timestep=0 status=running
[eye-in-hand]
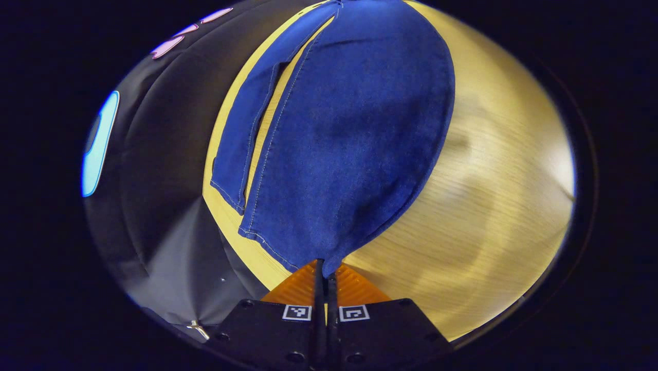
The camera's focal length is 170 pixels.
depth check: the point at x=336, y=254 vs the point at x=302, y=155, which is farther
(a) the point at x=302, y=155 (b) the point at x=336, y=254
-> a
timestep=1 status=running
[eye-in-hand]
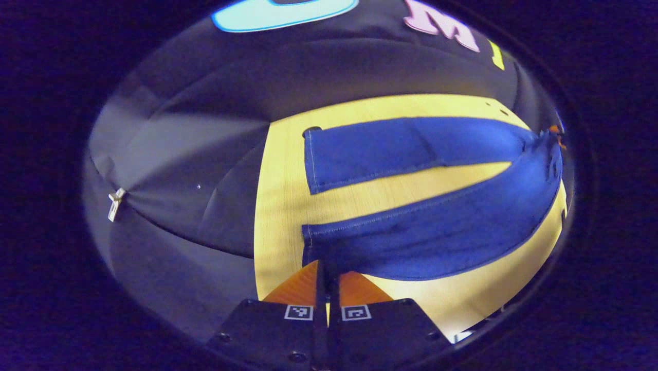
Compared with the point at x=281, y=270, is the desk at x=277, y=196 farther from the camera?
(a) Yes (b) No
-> a
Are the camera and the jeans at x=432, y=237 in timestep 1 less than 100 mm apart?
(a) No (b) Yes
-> a
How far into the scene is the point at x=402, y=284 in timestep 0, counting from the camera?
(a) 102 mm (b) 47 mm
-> a
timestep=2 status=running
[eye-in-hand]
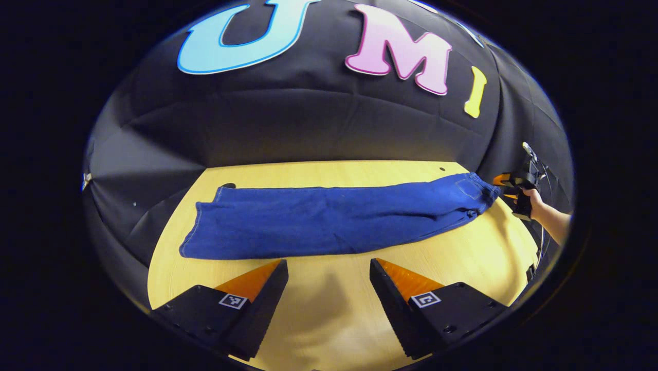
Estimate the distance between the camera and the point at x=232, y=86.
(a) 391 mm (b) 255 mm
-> b
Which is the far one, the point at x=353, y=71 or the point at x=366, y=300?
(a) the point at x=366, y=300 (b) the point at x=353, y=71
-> b
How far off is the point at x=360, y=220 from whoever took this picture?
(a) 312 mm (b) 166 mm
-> a
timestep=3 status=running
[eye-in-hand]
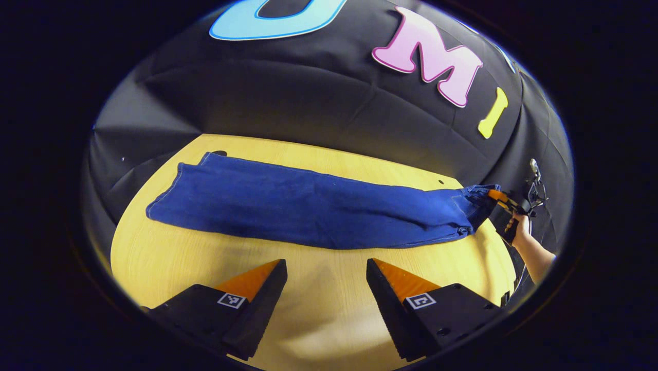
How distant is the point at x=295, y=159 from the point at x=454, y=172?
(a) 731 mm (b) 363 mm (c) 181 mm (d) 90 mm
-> a
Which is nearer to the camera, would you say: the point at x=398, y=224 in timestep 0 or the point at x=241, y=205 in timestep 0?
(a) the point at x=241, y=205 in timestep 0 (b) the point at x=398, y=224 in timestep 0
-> b
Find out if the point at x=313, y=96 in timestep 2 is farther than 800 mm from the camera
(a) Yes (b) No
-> b
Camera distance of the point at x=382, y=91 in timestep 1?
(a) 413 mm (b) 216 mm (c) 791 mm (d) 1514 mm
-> a
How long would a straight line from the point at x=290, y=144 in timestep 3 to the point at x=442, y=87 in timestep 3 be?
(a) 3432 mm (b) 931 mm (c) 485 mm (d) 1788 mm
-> c
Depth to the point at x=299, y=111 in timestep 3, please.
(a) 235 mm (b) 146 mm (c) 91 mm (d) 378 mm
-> d
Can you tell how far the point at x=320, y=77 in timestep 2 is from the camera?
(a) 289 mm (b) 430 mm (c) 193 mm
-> a
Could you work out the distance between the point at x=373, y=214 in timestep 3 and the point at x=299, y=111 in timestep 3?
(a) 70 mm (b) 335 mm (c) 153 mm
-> b
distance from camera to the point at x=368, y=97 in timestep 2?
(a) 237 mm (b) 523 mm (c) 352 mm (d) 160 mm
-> c
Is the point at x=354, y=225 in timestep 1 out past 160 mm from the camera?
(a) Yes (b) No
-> a
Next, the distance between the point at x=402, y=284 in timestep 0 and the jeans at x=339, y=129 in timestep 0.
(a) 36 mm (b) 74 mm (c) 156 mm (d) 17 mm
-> c
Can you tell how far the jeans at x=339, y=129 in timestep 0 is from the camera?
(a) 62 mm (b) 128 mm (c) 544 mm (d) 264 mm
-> b
